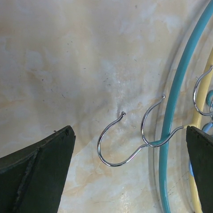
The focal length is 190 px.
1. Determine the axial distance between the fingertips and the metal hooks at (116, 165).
6 mm.
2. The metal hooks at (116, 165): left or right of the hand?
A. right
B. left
B. left
